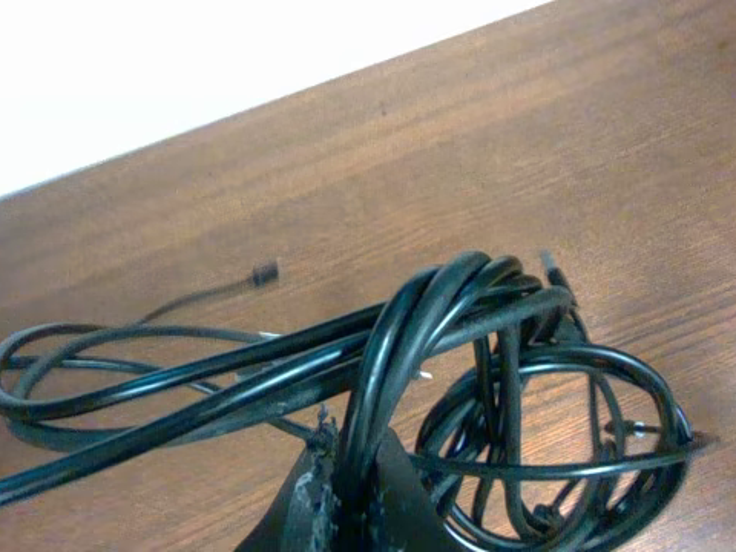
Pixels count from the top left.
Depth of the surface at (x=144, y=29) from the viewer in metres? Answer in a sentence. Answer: Along the camera's viewing axis, the surface at (x=144, y=29) is 0.448 meters out.
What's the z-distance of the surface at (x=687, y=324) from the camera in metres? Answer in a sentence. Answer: The distance between the lens and the surface at (x=687, y=324) is 0.385 meters.
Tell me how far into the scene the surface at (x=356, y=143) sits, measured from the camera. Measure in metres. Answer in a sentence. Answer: The photo places the surface at (x=356, y=143) at a depth of 0.513 meters.
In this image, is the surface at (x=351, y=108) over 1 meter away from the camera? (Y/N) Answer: N
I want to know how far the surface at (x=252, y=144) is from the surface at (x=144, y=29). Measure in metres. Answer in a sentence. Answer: The real-world distance between the surface at (x=252, y=144) and the surface at (x=144, y=29) is approximately 0.141 meters.
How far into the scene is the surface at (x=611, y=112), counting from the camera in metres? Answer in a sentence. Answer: The surface at (x=611, y=112) lies at roughly 0.500 meters from the camera.
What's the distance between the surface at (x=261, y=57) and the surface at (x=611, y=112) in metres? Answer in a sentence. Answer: The surface at (x=261, y=57) and the surface at (x=611, y=112) sit about 0.361 meters from each other.
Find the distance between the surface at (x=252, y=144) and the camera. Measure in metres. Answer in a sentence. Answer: Judging by eye, the surface at (x=252, y=144) is 0.527 meters from the camera.
